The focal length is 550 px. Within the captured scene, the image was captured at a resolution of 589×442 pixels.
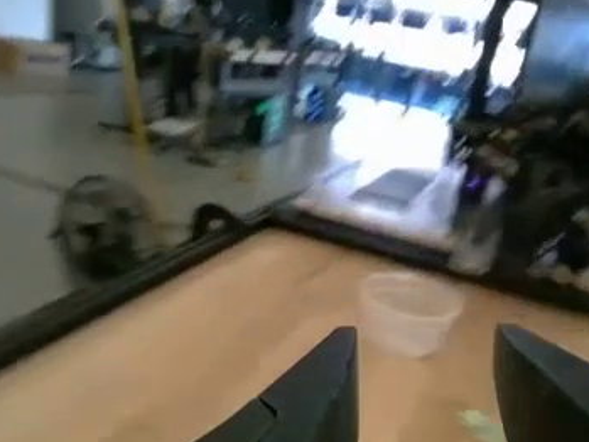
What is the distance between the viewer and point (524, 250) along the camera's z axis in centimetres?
72.6

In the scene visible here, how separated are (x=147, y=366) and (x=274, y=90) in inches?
167.90

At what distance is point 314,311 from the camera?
1.983 ft

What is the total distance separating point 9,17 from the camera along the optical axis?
539.3 centimetres

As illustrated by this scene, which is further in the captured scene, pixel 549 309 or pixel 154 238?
pixel 154 238

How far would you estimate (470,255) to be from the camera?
761 mm

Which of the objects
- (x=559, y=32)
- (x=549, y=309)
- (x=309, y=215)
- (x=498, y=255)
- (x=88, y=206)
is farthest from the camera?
(x=88, y=206)

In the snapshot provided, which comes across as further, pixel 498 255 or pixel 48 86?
pixel 48 86

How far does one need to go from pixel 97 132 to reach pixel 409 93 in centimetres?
251.5

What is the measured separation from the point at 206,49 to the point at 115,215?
2829mm

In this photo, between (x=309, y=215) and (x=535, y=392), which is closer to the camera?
(x=535, y=392)

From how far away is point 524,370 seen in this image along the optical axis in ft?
0.273

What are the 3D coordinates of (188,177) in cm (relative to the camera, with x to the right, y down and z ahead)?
(-67.5, -27.5, 372.0)

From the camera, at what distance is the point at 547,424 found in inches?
2.95

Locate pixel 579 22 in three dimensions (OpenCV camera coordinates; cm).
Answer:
(70.0, -49.0, 127.6)

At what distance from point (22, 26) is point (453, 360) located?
5880 millimetres

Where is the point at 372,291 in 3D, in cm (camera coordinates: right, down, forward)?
(8.4, 7.5, 58.0)

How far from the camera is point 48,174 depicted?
11.758ft

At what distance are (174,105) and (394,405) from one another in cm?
433.7

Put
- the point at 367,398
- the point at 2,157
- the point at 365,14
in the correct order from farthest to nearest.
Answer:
the point at 365,14
the point at 2,157
the point at 367,398

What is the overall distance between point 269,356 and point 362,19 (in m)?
4.228

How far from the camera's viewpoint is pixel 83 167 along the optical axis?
378.3cm

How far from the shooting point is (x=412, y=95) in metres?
4.321
